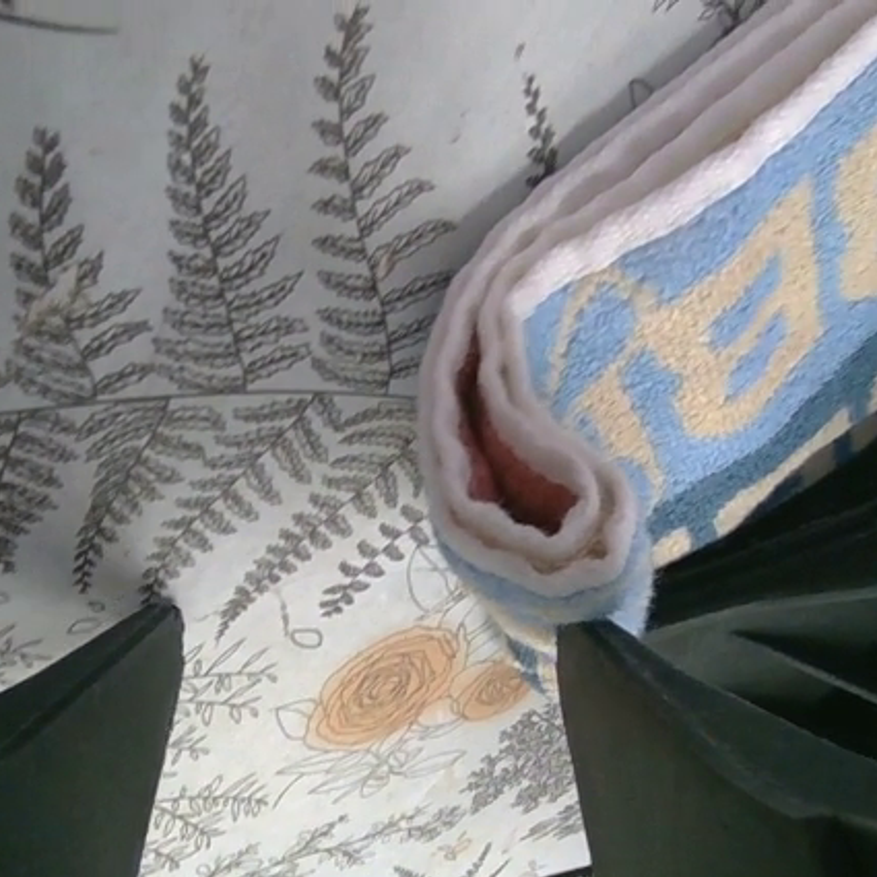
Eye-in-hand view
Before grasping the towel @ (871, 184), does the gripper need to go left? No.
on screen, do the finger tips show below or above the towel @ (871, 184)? Below.
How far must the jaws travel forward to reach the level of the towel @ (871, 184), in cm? Around 5 cm.
